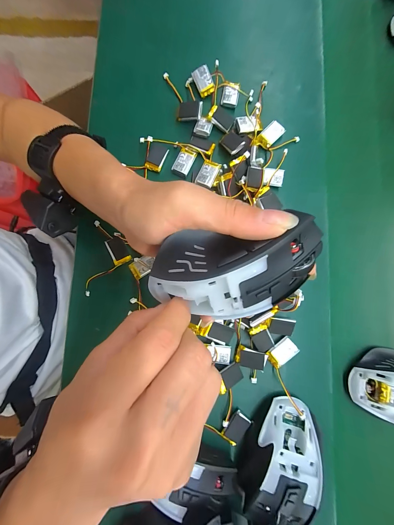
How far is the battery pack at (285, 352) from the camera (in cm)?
24.3
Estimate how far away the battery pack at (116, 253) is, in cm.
25.7
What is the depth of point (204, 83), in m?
0.281
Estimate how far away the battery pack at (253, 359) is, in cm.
24.2
